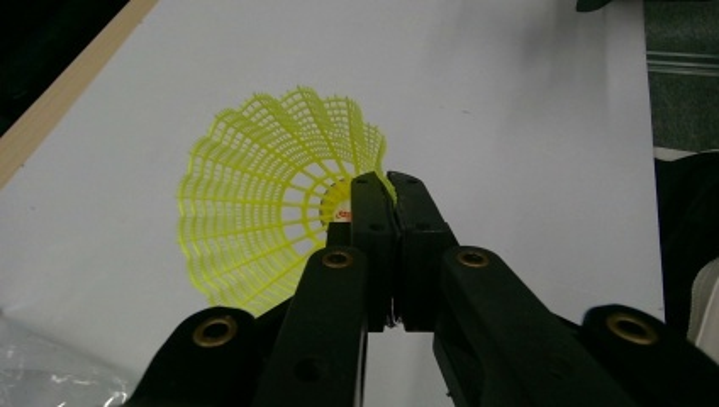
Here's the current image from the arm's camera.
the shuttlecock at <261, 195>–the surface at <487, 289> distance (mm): 121
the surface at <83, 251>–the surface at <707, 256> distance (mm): 437
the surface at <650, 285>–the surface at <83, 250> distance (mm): 369
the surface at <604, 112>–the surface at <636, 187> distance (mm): 63
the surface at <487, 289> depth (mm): 66
